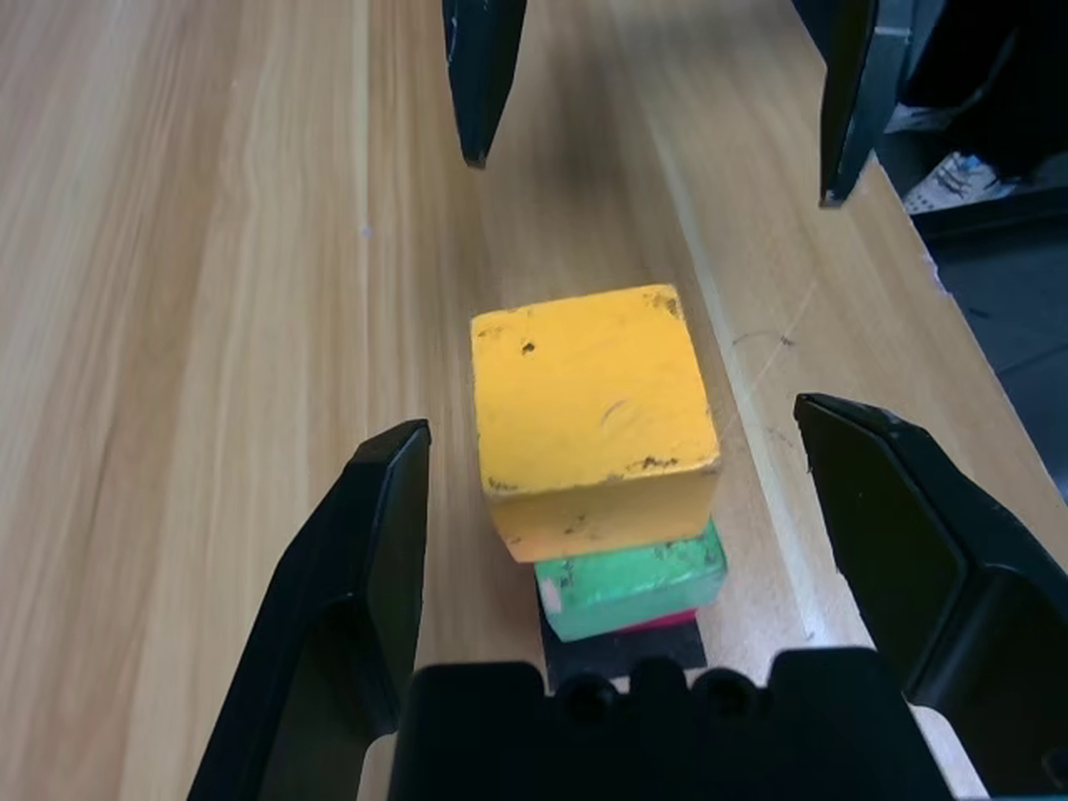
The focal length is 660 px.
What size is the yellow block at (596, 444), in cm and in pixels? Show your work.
Physical span ≈ 5.0 cm
Opposite edges: (574, 299), (613, 550)
Span in pixels = √((613 - 574)² + (550 - 299)²) = 254 px
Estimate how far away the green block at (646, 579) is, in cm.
14.1
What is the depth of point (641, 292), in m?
0.123
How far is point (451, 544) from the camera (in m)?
0.231
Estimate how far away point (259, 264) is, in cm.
30.3
